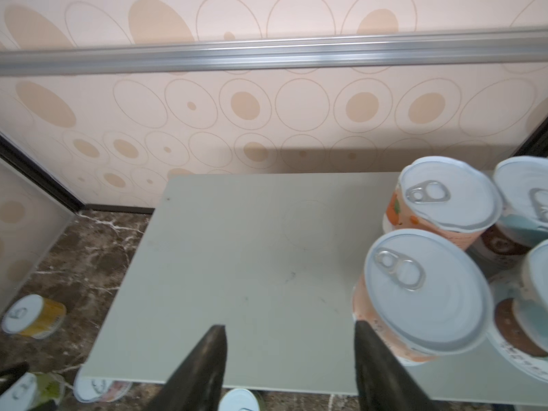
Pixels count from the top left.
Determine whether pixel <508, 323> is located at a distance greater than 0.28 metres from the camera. no
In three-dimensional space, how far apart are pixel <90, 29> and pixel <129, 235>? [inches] 19.3 inches
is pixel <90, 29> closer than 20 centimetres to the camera no
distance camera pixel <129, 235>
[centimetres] 71.4 centimetres
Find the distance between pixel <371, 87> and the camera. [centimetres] 38.1 centimetres
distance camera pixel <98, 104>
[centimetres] 51.2 centimetres
